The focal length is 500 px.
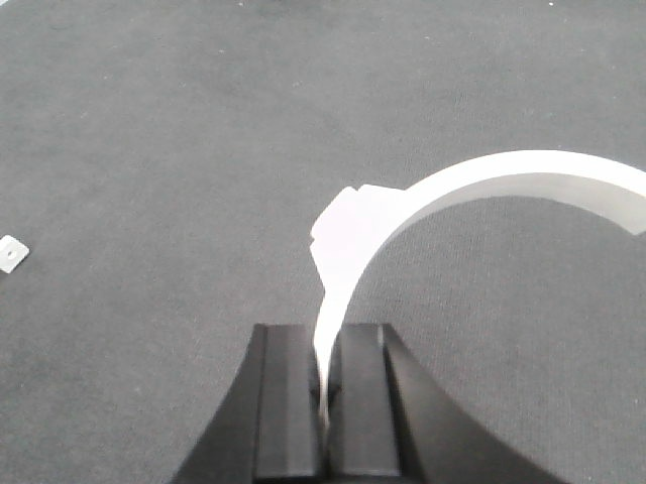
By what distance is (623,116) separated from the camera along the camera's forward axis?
49.7 cm

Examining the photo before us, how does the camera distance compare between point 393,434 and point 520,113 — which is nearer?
point 393,434

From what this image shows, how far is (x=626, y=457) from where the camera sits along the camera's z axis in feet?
0.963

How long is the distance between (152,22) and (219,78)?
18.7cm

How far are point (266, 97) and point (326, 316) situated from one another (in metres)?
0.487

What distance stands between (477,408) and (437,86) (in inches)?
14.18

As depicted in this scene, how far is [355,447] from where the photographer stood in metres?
0.077

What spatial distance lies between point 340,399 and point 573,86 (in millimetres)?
548

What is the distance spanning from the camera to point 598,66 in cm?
55.4

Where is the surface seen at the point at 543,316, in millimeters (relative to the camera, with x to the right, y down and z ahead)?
(158, 65, 359)

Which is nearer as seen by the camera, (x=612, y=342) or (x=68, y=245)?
(x=612, y=342)

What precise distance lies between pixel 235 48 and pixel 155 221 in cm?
29.2

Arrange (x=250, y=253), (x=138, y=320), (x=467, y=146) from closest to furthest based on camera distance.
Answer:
(x=138, y=320) → (x=250, y=253) → (x=467, y=146)

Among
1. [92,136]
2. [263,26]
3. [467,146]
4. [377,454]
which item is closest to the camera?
[377,454]

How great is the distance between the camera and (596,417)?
31.0 cm

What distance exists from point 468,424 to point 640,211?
76 millimetres

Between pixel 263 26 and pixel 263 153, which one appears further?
pixel 263 26

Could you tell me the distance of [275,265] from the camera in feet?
1.336

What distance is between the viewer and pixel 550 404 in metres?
0.318

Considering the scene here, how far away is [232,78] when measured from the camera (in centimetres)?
59.4

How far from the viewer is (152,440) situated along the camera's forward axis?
0.322 m

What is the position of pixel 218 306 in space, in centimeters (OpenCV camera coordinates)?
(-8.0, 6.2, 38.6)

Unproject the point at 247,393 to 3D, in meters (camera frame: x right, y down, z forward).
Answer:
(-0.014, 0.031, 0.092)
